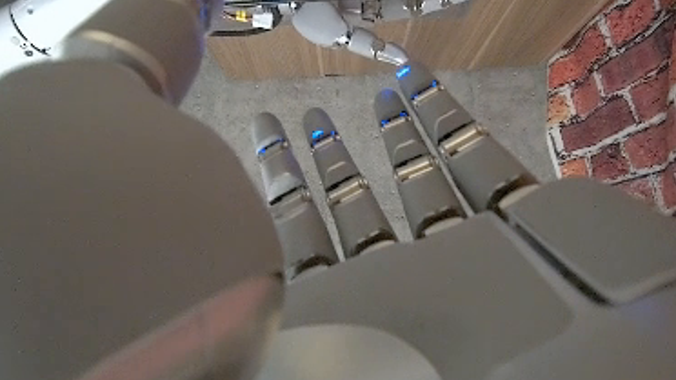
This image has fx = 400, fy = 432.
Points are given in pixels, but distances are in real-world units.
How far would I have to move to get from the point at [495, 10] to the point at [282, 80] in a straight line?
0.466m
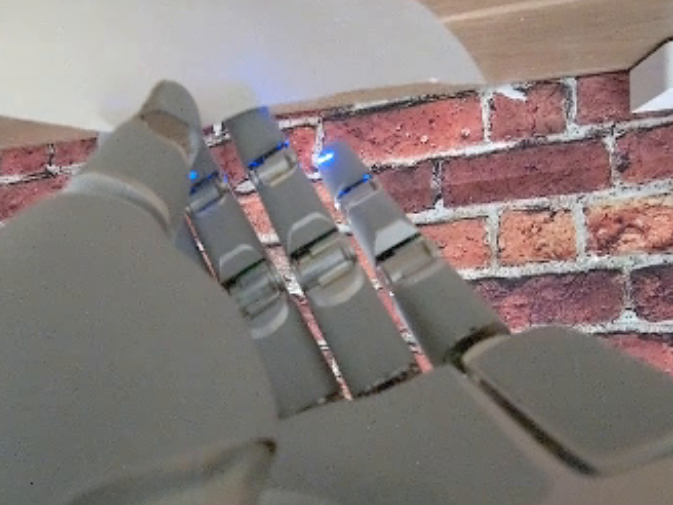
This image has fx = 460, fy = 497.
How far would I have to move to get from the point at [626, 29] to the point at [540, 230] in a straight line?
0.193m
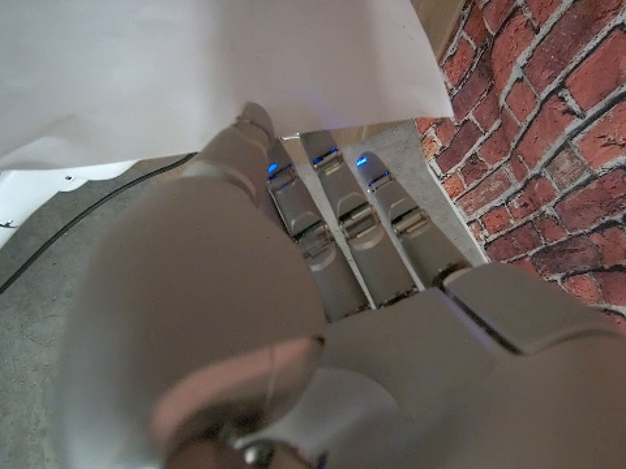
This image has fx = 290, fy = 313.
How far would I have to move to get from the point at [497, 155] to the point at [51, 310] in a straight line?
1.208m
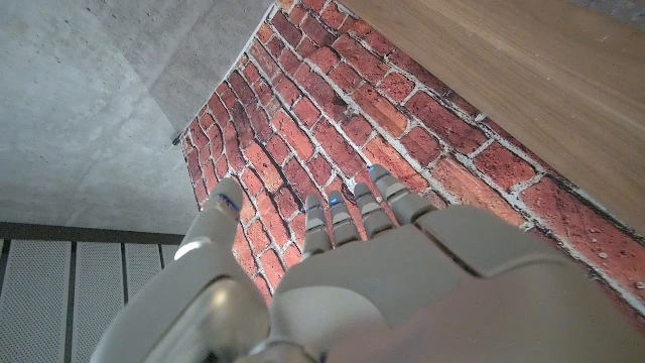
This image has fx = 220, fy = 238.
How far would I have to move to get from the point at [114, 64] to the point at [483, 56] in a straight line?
1.035m
